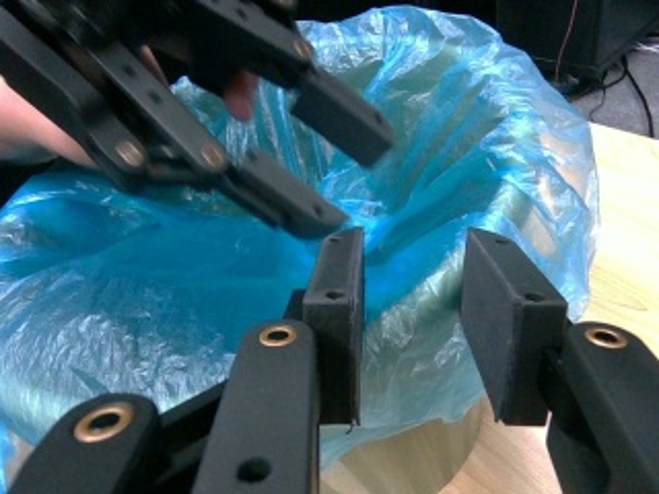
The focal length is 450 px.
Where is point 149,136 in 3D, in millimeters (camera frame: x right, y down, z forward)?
(-55, -34, 142)

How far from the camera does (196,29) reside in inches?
7.03

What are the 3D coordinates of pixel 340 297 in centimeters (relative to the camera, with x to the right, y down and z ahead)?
(0.2, 0.9, 7.7)

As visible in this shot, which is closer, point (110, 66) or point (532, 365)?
point (532, 365)

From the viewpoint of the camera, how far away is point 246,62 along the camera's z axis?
0.611 feet

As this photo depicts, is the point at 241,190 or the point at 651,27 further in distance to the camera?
the point at 651,27

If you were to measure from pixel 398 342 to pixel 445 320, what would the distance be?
0.02 m

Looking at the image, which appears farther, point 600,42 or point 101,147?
point 600,42

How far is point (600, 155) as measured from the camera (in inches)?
15.97

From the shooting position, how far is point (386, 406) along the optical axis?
0.389ft

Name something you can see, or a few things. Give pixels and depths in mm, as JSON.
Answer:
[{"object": "bucket", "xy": [429, 453], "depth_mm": 234}]

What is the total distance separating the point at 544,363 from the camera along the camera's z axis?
0.235 ft

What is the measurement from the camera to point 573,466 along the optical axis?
0.06 metres

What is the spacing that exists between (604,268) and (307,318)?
0.32m

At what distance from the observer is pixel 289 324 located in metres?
0.07

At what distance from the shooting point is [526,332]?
7.2 cm

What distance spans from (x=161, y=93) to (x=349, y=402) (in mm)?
111

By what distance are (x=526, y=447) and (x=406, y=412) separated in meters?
0.17
